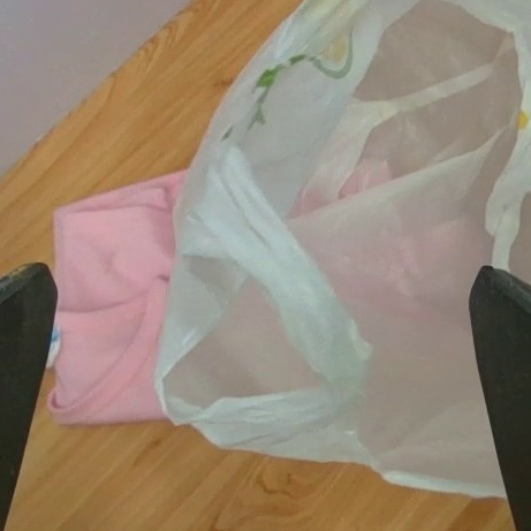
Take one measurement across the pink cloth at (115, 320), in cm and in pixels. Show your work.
Physical size: about 17.0 cm
Endpoints: (113, 422), (118, 189)
Size in the image = sqrt((118 - 113)^2 + (422 - 189)^2) = 233 px
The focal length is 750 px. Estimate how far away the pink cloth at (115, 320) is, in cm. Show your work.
Depth = focal length * physical size / size in the image = 750 * 17.0 / 233 = 54.7 cm
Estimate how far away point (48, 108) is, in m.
0.618
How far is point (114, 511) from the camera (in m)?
0.487
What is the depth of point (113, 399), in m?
0.503
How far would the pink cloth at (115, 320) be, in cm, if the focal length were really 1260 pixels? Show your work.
Depth = focal length * physical size / size in the image = 1260 * 17.0 / 233 = 91.9 cm
